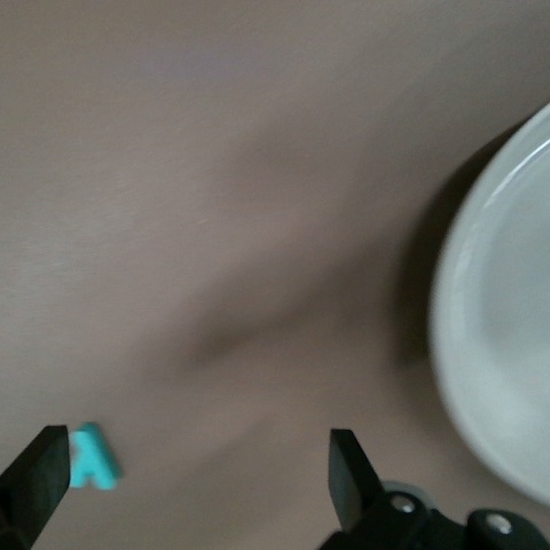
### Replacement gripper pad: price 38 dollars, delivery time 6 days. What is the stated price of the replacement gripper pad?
The replacement gripper pad is priced at 38 dollars.

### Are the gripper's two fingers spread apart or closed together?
Spread apart

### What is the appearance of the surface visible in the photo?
Plain, smooth and brownish-grey

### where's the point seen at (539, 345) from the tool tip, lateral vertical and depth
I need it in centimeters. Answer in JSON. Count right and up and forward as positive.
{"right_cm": 14.9, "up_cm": 2.5, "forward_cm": 3.6}

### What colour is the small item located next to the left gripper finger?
Turquoise

